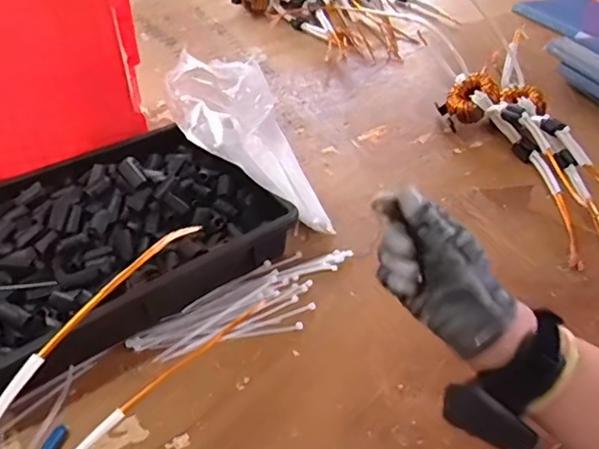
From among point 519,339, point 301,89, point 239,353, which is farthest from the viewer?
point 301,89

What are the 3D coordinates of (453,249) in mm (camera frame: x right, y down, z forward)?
(114, 18, 379)

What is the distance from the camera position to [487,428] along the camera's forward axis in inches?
14.84

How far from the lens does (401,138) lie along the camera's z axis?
806 millimetres

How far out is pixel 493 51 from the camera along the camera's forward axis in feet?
3.338

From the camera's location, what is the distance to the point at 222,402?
1.558 feet

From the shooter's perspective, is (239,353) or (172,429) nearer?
(172,429)

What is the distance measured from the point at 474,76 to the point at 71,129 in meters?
0.584

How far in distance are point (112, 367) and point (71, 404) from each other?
45mm

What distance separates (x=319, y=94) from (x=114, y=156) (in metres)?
0.386

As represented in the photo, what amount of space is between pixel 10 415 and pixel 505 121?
0.699 meters

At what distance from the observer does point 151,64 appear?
0.958 m

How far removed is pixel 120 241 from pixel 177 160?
0.128 m

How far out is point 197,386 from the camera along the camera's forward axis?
19.14 inches

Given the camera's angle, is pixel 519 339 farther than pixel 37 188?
No

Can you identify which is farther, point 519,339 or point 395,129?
point 395,129

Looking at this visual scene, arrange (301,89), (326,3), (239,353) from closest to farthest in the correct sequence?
(239,353)
(301,89)
(326,3)

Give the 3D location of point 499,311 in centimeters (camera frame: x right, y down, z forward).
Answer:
(14.5, 6.3, 36.9)

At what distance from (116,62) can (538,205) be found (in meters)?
0.566

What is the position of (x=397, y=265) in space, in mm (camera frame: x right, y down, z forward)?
(76, 32, 403)

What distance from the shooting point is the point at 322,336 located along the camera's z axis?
52.9 cm

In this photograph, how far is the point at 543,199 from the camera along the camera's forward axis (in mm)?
695

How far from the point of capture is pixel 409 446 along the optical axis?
1.459 ft
